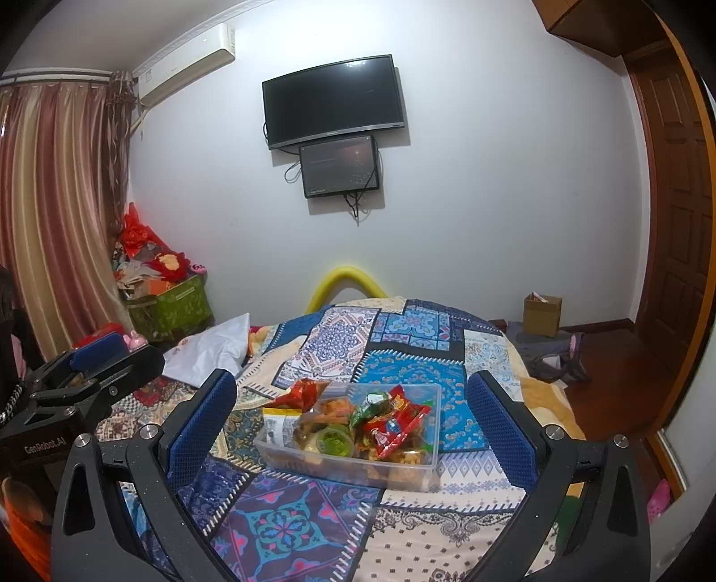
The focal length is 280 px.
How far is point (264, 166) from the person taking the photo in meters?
1.402

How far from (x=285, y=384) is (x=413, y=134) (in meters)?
1.285

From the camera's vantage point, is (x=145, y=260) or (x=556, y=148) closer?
(x=556, y=148)

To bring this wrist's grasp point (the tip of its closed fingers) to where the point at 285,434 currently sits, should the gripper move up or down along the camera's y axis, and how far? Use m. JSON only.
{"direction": "down", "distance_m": 0.153}

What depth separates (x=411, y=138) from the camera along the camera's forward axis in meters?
1.219

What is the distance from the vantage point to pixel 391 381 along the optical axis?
52.1 cm

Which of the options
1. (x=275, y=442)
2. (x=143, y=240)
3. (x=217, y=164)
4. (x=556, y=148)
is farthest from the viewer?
(x=143, y=240)

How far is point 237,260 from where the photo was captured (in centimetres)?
164.0

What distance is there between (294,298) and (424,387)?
1337mm

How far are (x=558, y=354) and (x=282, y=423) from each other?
1326mm

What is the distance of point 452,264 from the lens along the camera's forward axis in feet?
4.666

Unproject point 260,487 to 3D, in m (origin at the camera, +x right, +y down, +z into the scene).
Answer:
(-0.135, 0.285, 0.327)

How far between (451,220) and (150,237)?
2.048 meters

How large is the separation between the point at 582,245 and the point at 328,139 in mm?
1588

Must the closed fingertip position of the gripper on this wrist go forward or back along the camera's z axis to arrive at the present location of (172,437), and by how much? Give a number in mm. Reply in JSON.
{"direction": "back", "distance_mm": 65}

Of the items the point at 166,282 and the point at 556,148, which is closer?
the point at 556,148

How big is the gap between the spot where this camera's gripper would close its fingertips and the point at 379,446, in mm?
238

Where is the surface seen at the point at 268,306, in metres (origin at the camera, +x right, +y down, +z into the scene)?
(-0.519, 0.063, 1.718)

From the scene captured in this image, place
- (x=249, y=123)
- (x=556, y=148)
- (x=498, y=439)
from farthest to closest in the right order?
(x=249, y=123) > (x=556, y=148) > (x=498, y=439)

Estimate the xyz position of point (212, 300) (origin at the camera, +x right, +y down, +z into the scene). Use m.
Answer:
(-0.967, 0.026, 1.785)

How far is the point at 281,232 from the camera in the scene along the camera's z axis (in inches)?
60.20

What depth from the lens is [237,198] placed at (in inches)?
58.82

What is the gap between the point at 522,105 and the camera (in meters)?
1.006

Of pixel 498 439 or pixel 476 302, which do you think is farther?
pixel 476 302

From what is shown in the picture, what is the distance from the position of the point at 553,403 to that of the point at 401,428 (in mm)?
320

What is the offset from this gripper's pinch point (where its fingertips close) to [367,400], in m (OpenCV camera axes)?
(0.024, 0.111, 0.245)

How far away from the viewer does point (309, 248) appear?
1.536 meters
